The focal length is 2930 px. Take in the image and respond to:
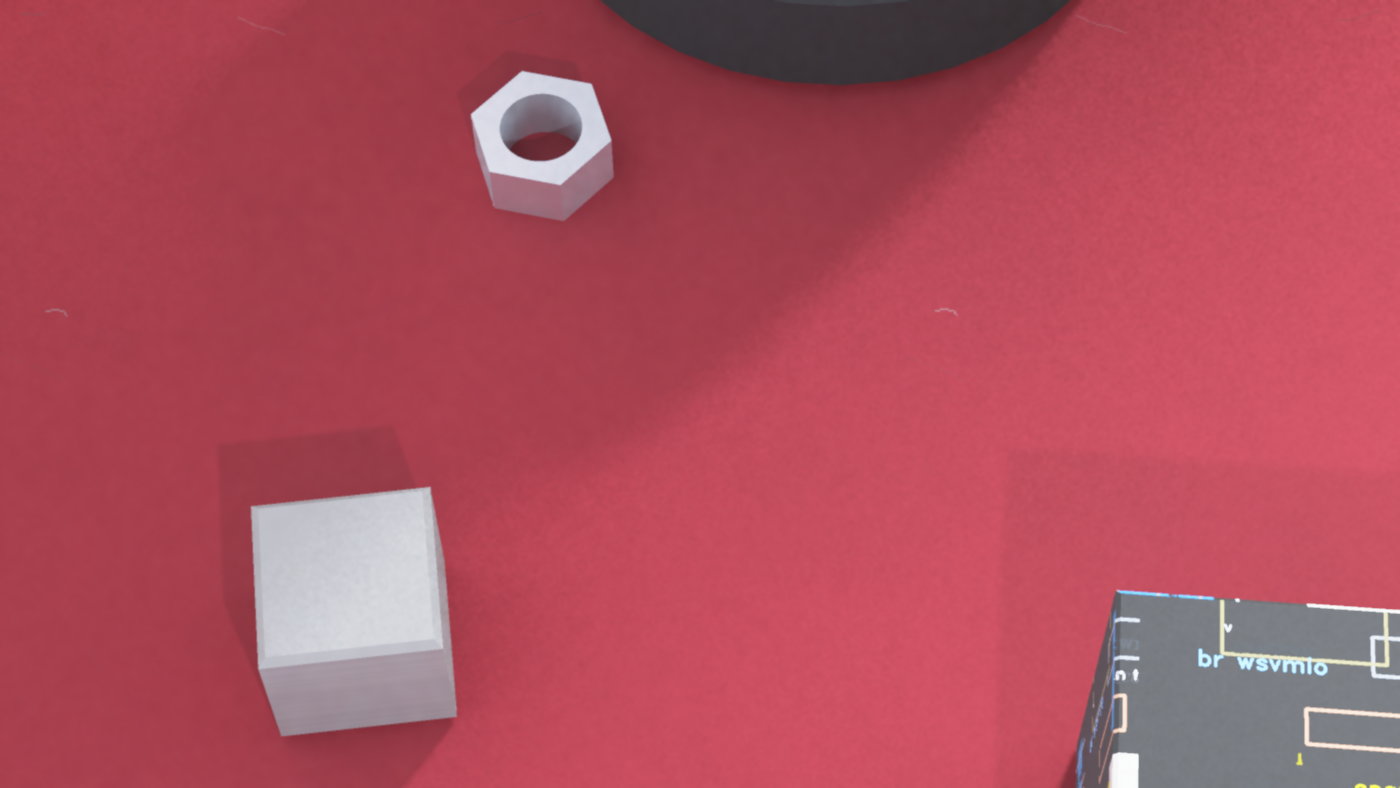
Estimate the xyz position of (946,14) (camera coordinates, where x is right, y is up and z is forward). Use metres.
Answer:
(0.050, 0.078, 0.599)

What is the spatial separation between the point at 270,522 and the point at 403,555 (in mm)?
25

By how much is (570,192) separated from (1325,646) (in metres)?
0.192

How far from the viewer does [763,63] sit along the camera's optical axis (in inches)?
24.06

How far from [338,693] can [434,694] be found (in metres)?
0.018

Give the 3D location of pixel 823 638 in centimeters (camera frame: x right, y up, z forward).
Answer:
(2.3, -4.6, 55.5)

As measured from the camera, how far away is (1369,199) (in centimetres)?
60.3

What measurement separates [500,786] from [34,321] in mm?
141

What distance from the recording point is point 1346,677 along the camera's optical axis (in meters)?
0.477

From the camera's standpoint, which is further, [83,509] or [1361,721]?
[83,509]

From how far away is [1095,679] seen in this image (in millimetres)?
512

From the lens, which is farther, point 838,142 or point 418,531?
point 838,142

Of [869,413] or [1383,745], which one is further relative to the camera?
[869,413]

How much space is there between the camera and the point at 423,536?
1.738 ft

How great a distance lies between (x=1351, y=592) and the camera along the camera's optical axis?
558 mm

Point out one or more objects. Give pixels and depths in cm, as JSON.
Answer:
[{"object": "cube", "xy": [352, 611], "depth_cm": 52.2}]

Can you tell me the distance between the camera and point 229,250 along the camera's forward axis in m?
0.600

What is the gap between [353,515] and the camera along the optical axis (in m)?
0.532
